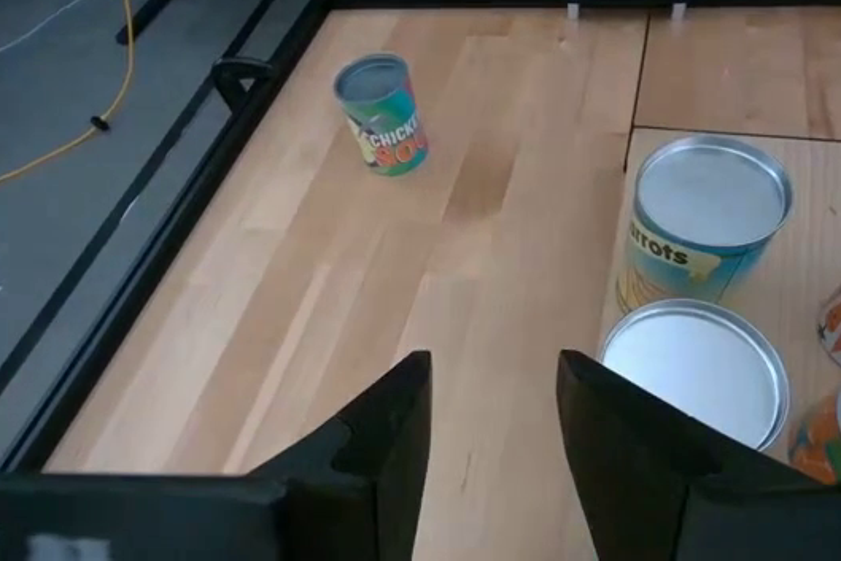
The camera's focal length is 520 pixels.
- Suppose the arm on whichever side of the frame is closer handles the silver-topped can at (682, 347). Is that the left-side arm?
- No
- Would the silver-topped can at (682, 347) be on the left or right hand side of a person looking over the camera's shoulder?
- Right
